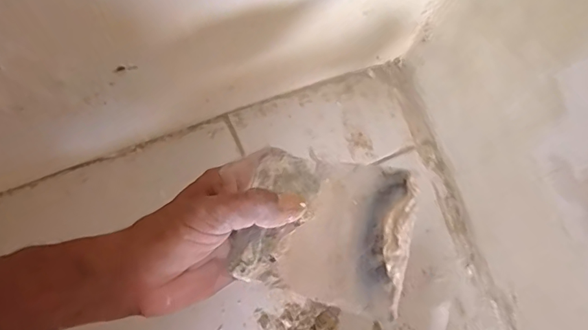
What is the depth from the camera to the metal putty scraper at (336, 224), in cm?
26.2
